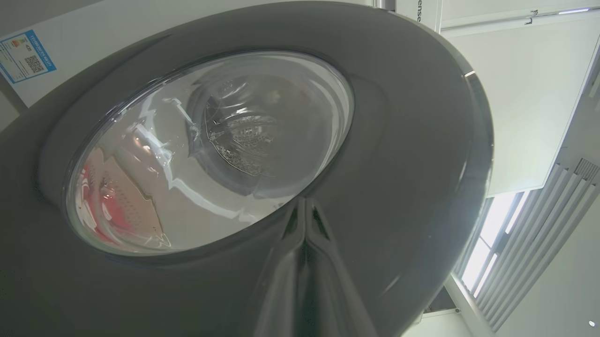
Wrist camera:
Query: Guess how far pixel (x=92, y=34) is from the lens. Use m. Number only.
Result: 0.288
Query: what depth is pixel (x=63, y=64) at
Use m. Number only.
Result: 0.303
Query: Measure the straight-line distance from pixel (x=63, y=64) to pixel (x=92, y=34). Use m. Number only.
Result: 0.067
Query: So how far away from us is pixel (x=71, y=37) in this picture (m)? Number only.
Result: 0.285
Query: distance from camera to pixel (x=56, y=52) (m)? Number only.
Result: 0.292
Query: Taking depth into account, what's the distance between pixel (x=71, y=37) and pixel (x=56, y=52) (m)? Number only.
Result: 0.035
